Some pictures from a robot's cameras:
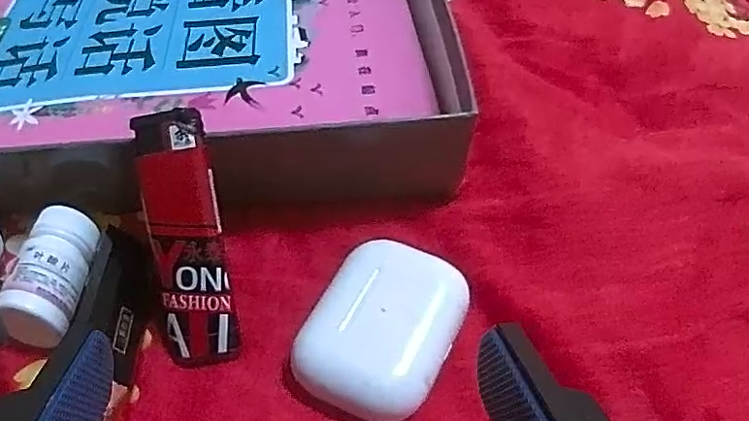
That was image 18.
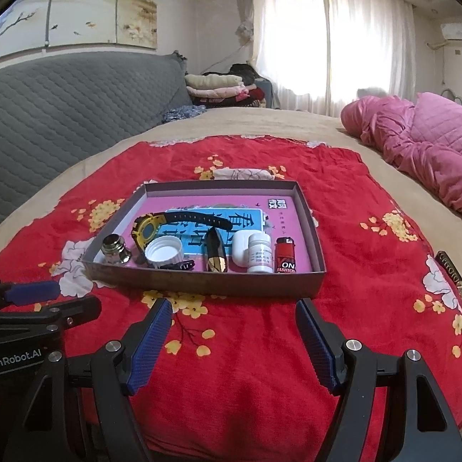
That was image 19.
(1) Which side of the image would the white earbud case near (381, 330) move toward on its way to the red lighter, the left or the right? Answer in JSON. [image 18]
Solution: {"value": "left"}
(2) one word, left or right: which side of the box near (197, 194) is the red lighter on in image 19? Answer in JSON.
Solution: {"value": "right"}
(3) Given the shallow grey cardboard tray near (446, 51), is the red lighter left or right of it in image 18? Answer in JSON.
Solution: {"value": "left"}
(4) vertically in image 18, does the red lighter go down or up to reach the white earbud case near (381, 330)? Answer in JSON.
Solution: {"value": "down"}
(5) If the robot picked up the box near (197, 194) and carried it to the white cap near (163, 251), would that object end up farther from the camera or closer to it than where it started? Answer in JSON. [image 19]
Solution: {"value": "closer"}
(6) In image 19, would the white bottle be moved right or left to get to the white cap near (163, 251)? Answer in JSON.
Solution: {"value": "left"}
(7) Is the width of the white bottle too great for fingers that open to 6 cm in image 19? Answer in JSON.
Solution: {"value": false}
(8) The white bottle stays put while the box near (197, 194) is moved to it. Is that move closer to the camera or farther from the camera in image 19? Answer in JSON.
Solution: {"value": "closer"}
